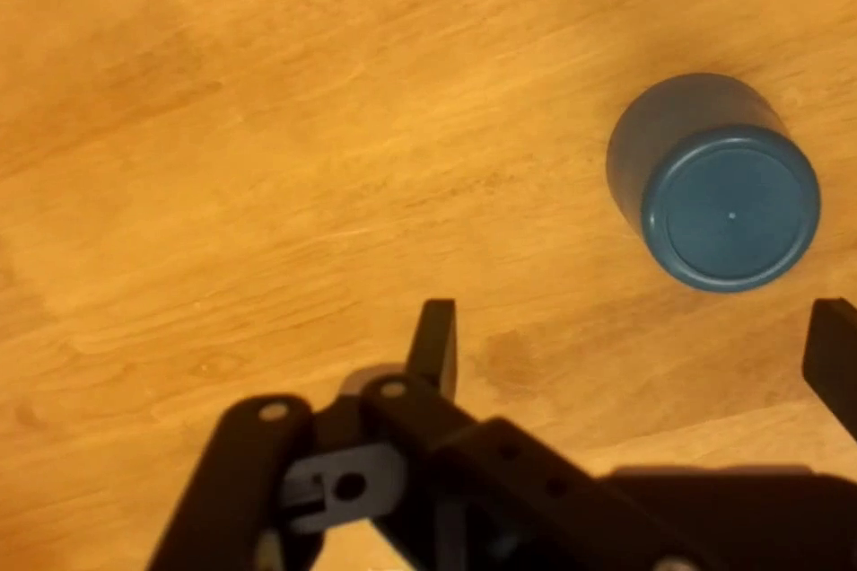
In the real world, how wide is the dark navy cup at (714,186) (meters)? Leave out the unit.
0.055

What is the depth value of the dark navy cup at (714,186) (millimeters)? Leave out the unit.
207

